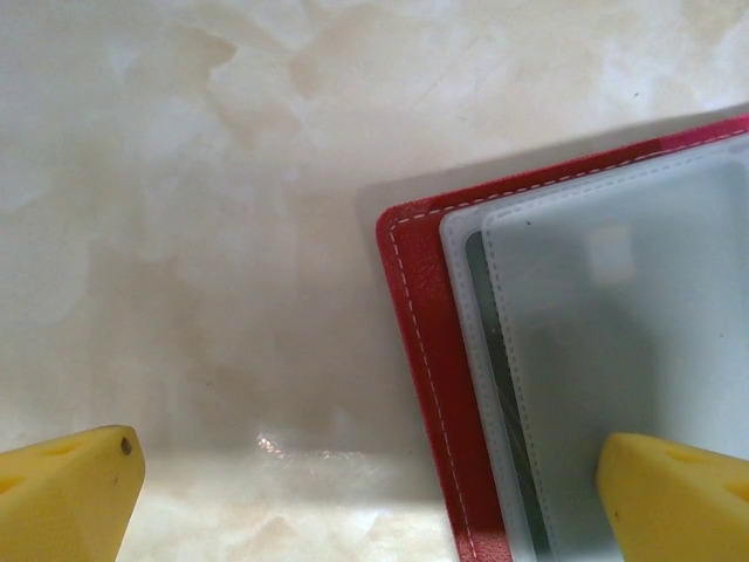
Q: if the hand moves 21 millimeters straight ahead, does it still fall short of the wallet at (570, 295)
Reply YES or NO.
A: NO
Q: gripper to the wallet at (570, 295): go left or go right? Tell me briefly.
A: Measured against the claw, the wallet at (570, 295) lies right.
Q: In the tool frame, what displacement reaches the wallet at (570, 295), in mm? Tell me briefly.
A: It's 39 millimeters right, 31 millimeters up and 11 millimeters forward.
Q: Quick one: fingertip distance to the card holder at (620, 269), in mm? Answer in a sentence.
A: Measured from the fingertips, the card holder at (620, 269) is 61 millimeters away.
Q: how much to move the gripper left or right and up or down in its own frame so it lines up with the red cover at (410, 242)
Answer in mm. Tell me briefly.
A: Shift 8 millimeters right and 39 millimeters up.
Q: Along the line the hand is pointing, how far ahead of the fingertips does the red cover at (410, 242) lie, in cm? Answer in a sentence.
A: Along the gripper's pointing direction, the red cover at (410, 242) lies ahead of the fingertips by 1.8 centimeters.
